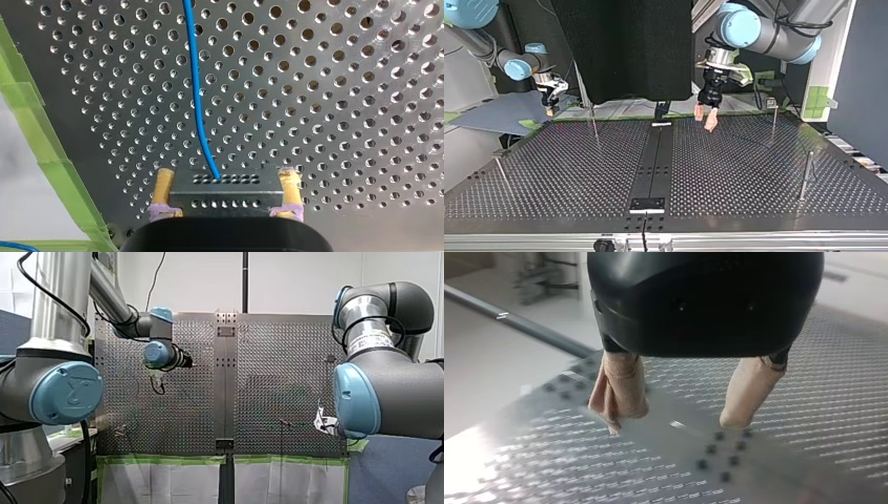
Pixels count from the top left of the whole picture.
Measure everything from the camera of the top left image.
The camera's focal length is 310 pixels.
the spot at <380, 240> vs the spot at <355, 11> farther - the spot at <380, 240>
3D dist the spot at <356, 186> to the spot at <232, 39> - 17.4 centimeters
the spot at <158, 117> z-depth - 29.1 centimeters
3D distance between the spot at <380, 240> and the spot at <158, 117> - 25.1 centimeters
